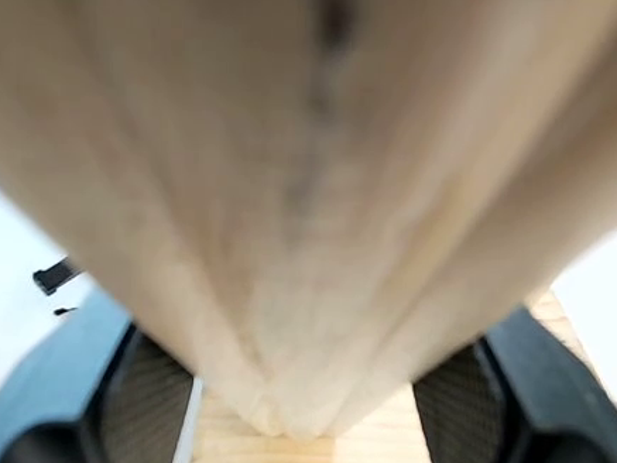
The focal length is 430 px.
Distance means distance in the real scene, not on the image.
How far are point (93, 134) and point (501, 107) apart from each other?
0.043 meters

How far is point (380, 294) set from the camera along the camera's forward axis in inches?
2.41

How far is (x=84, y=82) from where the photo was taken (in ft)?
0.138

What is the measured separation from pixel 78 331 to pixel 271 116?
0.047 meters

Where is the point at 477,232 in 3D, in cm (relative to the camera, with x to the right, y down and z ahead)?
(2.1, 0.0, 5.4)

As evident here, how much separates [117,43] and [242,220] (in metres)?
0.023

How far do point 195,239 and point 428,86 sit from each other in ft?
0.109

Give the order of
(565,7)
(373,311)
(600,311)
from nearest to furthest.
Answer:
(565,7), (373,311), (600,311)

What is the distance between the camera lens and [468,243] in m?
0.055

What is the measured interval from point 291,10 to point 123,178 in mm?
26

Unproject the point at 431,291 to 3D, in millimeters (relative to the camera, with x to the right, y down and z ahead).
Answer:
(17, 8, 61)

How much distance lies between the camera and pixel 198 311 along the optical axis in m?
0.065

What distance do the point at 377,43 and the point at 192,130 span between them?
0.021 meters

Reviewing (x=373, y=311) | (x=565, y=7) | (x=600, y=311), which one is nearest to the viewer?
(x=565, y=7)

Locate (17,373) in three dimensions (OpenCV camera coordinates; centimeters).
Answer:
(-4.1, 2.0, 5.9)

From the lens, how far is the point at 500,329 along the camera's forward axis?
0.214 ft

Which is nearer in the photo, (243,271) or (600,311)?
(243,271)

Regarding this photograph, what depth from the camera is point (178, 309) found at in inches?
2.56

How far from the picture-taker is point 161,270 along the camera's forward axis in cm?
5.9

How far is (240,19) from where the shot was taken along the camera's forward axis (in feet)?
0.128

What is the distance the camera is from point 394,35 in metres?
0.040
